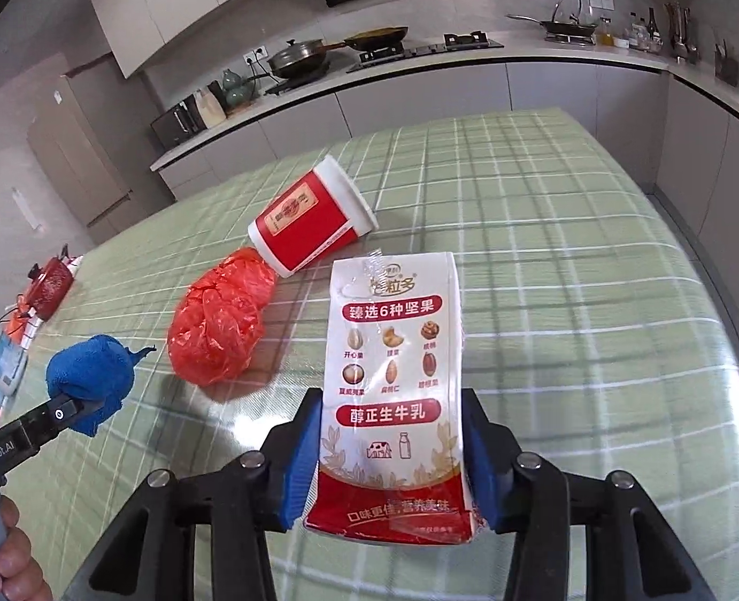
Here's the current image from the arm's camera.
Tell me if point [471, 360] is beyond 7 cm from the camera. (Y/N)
Y
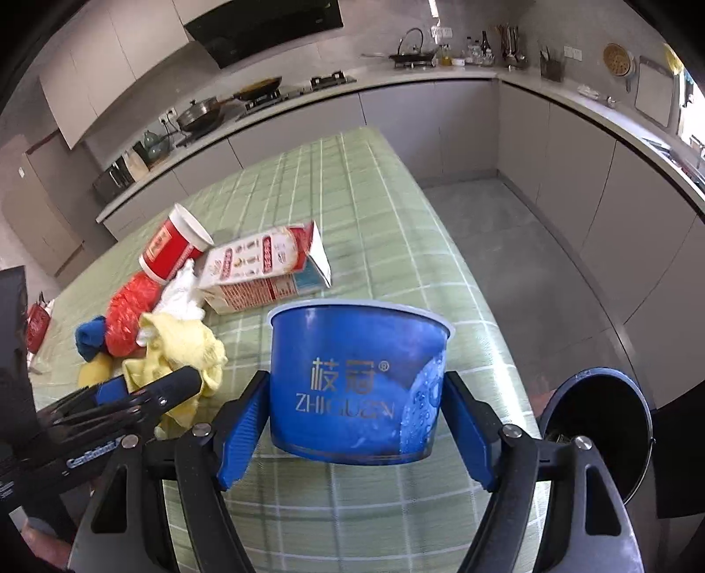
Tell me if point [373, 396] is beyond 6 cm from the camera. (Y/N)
Y
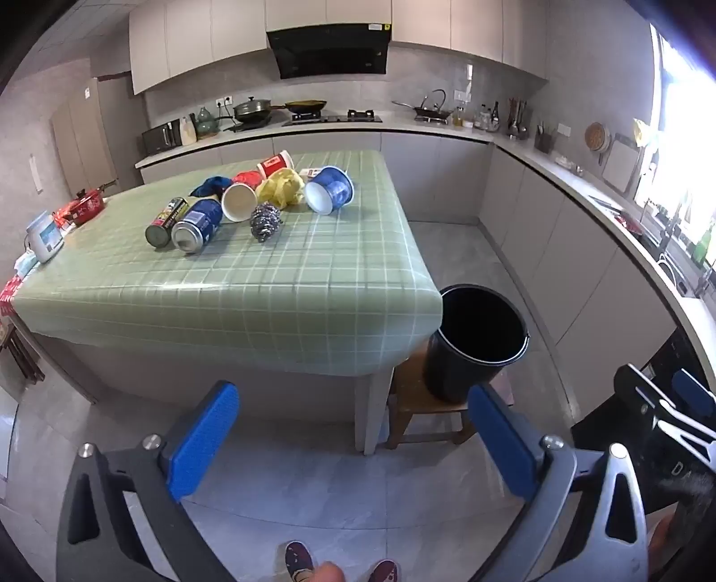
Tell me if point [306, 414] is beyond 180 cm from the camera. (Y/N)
N
